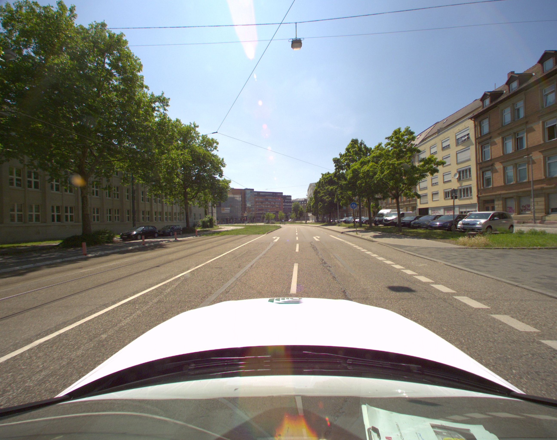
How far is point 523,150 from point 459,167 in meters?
8.87

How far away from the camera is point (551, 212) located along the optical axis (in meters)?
21.1

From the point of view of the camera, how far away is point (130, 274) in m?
6.18

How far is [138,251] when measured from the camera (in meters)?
11.7

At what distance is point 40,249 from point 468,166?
48.0 metres

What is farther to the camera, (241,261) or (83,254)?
(83,254)

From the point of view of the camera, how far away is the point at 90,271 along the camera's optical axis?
6853 mm

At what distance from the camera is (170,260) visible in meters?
8.41

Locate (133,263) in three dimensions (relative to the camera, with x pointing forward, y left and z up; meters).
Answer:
(8.02, 5.73, -1.71)

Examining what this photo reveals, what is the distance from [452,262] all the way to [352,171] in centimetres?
1214

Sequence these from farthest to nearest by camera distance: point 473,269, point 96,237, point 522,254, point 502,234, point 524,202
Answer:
1. point 524,202
2. point 96,237
3. point 502,234
4. point 522,254
5. point 473,269

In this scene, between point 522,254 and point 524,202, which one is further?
point 524,202

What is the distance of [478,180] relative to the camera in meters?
28.6

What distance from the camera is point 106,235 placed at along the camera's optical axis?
61.7 feet

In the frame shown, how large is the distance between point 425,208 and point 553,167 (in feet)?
64.9

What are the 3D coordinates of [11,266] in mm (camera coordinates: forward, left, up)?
(8645, 11248, -1934)

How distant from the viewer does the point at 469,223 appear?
47.3 ft

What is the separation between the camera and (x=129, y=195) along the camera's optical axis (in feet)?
113

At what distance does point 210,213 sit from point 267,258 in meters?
53.8

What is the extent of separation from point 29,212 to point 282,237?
26478 millimetres

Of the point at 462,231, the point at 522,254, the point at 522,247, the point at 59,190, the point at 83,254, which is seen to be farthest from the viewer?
the point at 59,190

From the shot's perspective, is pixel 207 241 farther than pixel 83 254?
Yes

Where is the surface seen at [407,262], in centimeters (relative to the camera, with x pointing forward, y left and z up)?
(711, -428, -147)
